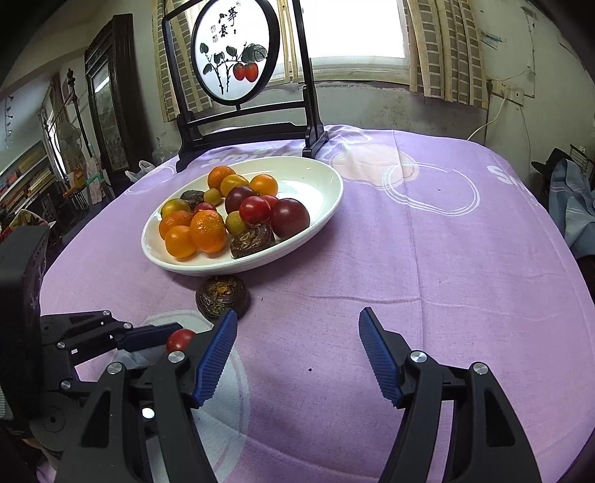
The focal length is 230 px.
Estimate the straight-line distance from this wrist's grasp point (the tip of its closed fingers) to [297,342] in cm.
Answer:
4.0

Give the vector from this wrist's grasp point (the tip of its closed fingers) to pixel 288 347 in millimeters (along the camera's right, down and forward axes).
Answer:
(-9, 31, 26)

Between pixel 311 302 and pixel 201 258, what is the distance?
0.408ft

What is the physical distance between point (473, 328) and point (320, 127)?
18.14 inches

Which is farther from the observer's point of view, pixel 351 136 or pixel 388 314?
pixel 351 136

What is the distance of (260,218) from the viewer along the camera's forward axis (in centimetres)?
21.3

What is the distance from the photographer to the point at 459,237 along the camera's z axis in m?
0.203

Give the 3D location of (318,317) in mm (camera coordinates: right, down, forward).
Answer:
(15, 49, 170)

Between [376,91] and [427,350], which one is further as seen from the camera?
[376,91]

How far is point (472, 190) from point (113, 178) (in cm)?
211.2

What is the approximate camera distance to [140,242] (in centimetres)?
28.1

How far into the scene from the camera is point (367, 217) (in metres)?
0.252

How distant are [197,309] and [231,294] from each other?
45 mm

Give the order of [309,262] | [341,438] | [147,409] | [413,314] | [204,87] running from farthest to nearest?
[204,87] → [309,262] → [413,314] → [341,438] → [147,409]

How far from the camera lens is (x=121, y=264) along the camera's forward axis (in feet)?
0.820

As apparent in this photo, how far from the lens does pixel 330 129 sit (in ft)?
1.651

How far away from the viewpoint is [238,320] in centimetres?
17.7

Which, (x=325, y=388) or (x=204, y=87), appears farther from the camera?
(x=204, y=87)

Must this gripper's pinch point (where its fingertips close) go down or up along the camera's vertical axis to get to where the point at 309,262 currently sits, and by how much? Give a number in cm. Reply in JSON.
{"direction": "up", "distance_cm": 2.7}

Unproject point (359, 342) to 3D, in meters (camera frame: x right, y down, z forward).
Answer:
(0.043, 0.063, 0.150)

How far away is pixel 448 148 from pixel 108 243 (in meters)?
0.679

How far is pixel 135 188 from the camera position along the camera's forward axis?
43.5cm

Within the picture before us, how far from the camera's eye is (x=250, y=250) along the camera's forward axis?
185 mm

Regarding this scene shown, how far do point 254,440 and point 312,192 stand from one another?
0.270m

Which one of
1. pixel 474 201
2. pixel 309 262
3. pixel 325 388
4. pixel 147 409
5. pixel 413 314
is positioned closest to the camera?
pixel 147 409

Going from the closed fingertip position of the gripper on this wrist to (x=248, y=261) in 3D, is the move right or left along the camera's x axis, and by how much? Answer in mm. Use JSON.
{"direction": "left", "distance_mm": 39}

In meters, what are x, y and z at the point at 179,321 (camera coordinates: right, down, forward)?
(-0.107, 0.062, 0.180)
